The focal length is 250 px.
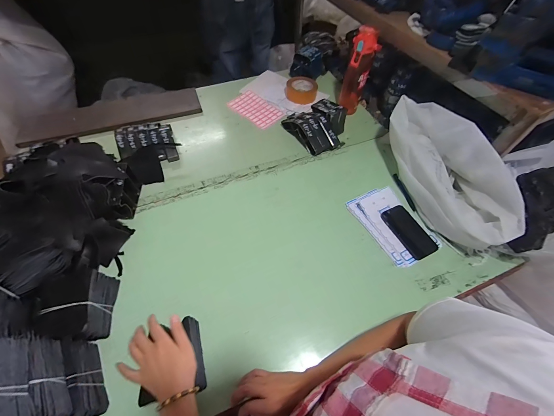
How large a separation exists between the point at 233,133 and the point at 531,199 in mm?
823

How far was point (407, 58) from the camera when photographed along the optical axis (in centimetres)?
77.4

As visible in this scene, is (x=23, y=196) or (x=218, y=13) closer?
(x=23, y=196)

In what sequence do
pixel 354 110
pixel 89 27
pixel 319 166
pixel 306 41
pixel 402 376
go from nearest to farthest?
pixel 402 376 → pixel 319 166 → pixel 354 110 → pixel 306 41 → pixel 89 27

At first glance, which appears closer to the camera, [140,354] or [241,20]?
[140,354]

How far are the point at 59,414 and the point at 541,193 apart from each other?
969 mm

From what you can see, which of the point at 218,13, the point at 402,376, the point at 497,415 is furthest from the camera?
the point at 218,13

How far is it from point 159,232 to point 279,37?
1214 mm

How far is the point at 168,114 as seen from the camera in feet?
2.999

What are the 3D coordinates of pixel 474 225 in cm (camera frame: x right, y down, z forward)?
(45.4, 4.0, 57.6)

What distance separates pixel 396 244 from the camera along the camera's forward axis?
0.636m

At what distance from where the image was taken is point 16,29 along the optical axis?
1103 mm

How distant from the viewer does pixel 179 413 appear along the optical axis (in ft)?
1.149

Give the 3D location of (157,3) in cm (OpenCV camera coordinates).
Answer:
(-70.2, -120.0, 147.6)

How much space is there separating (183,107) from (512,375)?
41.02 inches

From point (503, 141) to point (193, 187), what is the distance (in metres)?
0.809

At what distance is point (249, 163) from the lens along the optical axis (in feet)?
2.733

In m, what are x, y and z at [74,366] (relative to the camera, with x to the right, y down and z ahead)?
(-0.346, 0.270, 0.429)

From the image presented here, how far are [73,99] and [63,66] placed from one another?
175 millimetres

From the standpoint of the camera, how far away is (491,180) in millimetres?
612

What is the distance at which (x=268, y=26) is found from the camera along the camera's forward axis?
47.30 inches

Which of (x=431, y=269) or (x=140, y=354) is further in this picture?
(x=431, y=269)

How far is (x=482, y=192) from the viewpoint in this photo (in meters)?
0.632
